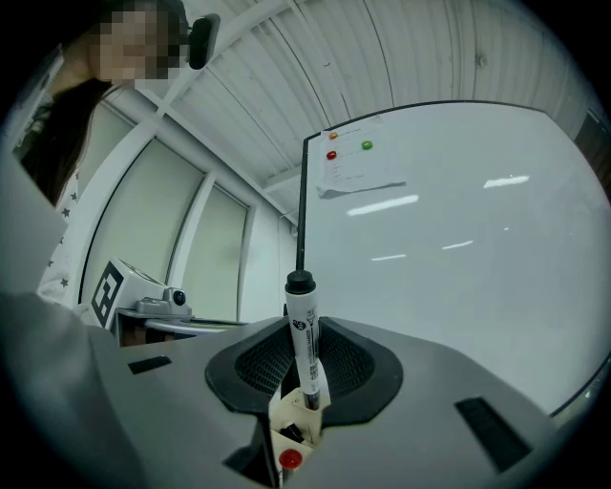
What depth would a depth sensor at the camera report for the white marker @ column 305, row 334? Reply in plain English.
That's 9.1 centimeters.
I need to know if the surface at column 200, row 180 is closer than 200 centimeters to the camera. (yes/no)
yes
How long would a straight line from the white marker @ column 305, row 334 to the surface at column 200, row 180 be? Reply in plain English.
145.1 centimeters or so.
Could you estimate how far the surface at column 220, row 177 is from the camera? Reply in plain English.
About 113.2 centimeters.
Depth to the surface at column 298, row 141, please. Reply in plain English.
104.1 centimeters.
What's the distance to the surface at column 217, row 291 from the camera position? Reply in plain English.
The camera is 112.6 centimeters from the surface at column 217, row 291.
